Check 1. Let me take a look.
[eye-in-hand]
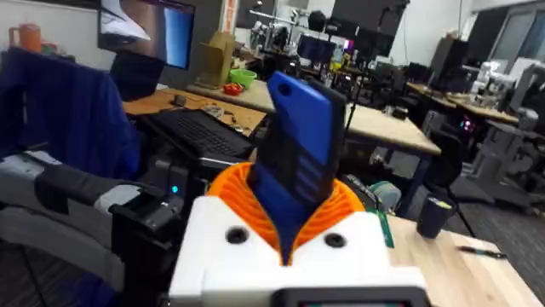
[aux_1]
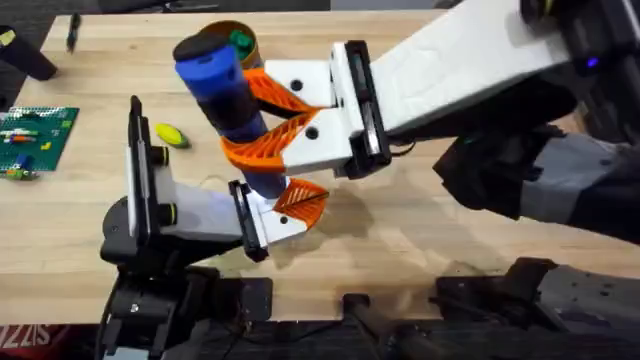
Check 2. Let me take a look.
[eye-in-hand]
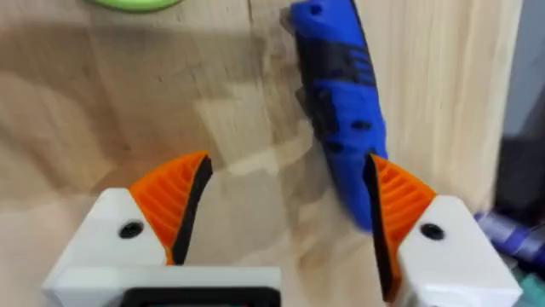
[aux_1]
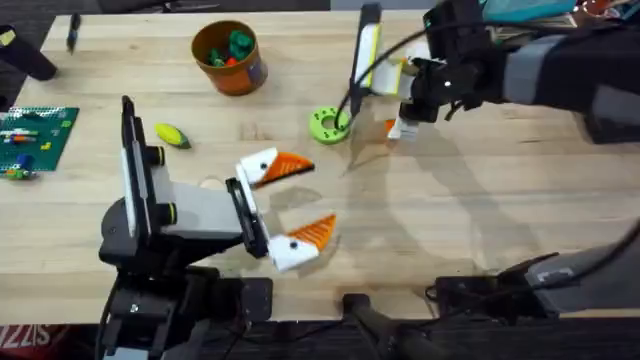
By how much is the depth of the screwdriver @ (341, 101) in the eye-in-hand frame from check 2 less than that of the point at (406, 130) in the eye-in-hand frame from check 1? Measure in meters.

2.12 m.

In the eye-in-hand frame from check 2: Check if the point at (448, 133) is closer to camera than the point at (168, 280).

No.

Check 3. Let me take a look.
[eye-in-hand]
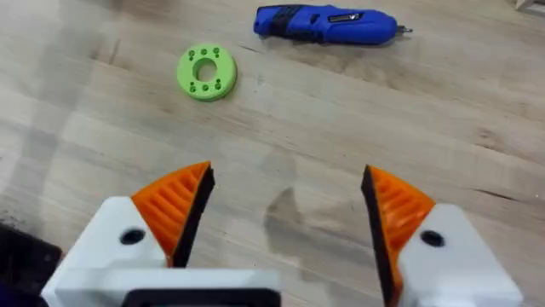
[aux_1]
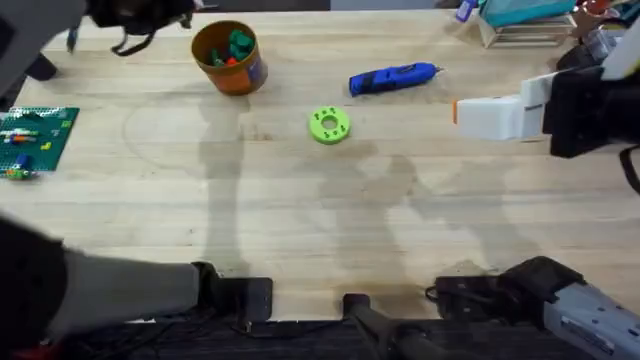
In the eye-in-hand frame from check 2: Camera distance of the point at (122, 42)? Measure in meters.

Approximately 0.17 m.

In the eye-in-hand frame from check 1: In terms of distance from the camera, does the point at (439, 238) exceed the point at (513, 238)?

No.

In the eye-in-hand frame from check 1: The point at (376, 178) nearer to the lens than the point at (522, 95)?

Yes.

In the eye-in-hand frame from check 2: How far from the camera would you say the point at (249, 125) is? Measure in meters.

Approximately 0.22 m.

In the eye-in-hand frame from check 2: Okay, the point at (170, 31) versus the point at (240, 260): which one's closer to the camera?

The point at (170, 31).

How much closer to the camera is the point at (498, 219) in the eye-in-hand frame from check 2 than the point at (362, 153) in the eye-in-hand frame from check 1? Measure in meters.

1.92 m.

